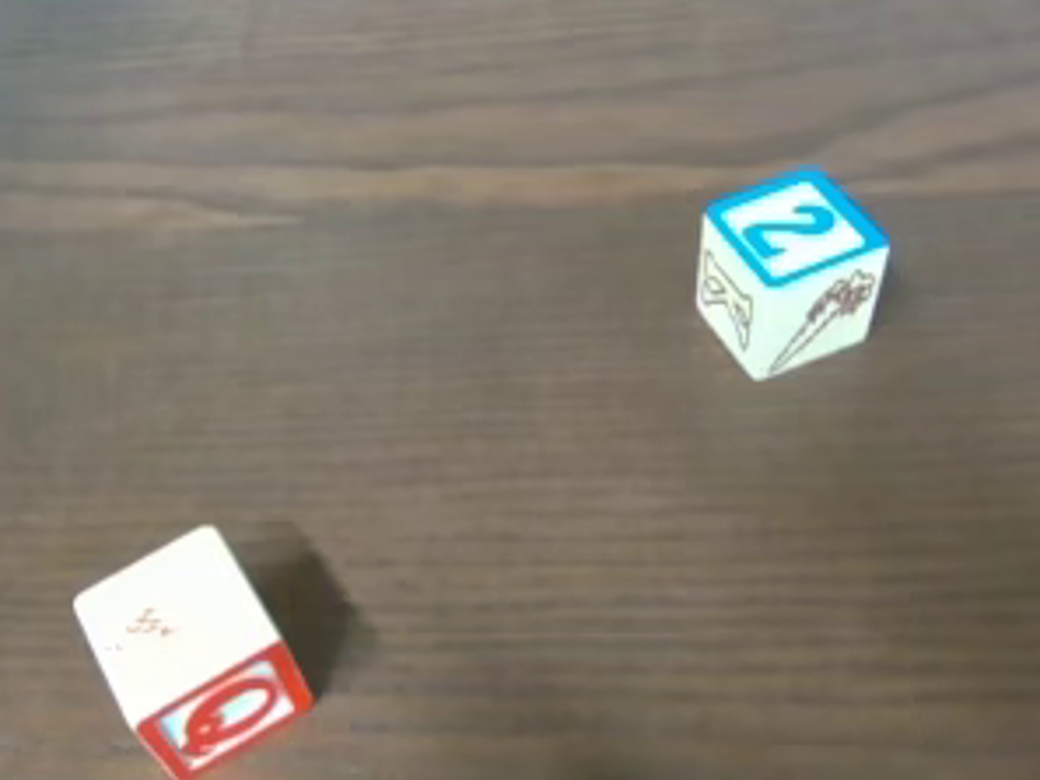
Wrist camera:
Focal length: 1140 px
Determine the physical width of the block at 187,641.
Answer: 3.0 cm
